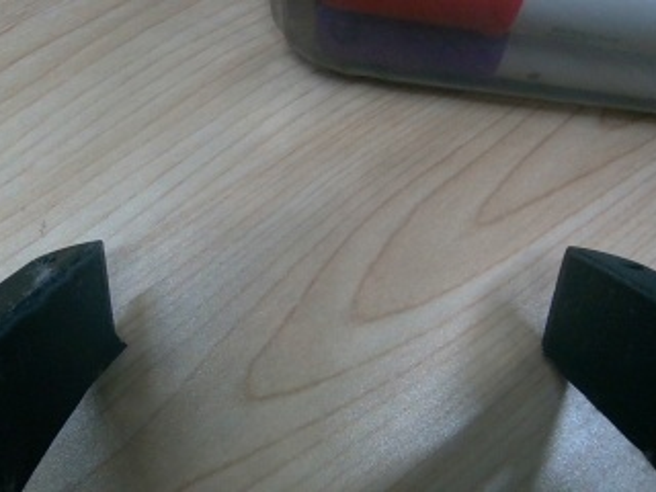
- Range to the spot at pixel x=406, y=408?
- Approx. 9.3 centimetres
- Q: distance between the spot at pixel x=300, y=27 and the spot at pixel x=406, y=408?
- Approx. 10.2 centimetres
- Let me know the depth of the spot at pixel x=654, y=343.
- Approx. 6.7 centimetres
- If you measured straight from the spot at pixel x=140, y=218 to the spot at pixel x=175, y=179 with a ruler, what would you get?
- Approx. 1.4 centimetres
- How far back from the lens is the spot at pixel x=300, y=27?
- Approx. 12.3 centimetres
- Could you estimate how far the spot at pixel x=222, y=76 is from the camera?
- Approx. 12.7 centimetres
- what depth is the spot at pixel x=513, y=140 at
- Approx. 12.6 centimetres
